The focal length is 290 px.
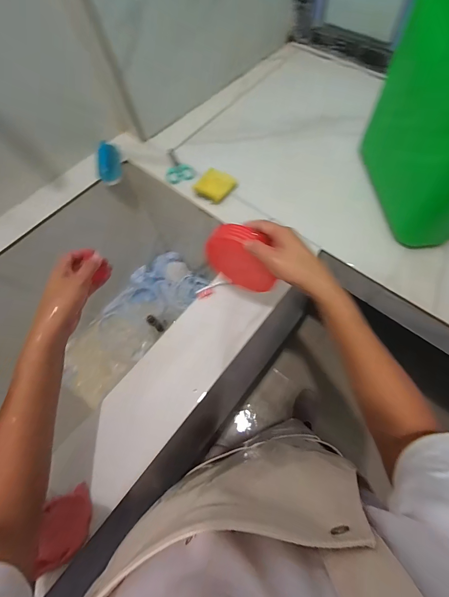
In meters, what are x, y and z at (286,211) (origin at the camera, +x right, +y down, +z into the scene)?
(0.137, -0.196, 0.614)

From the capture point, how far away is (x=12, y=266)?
69.3 cm

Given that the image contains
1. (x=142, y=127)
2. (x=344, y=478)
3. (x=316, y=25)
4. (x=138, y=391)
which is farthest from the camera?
(x=316, y=25)

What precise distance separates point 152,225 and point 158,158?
0.228 meters

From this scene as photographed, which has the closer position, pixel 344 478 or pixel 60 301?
pixel 344 478

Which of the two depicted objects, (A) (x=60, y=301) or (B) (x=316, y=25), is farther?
(B) (x=316, y=25)

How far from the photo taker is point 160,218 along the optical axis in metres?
0.867

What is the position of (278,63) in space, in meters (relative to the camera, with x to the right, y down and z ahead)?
(0.164, -0.715, 0.798)

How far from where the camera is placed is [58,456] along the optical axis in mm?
490

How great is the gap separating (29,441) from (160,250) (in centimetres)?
76.5

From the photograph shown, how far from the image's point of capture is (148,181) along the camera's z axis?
76.0cm

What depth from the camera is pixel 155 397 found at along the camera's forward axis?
1.675 ft

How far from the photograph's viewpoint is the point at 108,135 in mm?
748

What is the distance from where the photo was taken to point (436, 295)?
20.37 inches

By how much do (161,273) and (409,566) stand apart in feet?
3.068

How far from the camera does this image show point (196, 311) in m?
0.552

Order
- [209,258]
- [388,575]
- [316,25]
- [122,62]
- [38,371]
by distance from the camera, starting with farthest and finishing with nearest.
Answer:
[316,25]
[122,62]
[209,258]
[38,371]
[388,575]

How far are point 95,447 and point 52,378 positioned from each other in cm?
17.3

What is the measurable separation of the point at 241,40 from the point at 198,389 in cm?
91.4

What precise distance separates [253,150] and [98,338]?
0.738 m

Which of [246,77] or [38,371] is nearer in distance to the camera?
[38,371]

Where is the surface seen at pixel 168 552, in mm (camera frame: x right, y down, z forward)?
(-42, 198, 254)

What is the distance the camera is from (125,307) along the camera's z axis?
99.0 cm
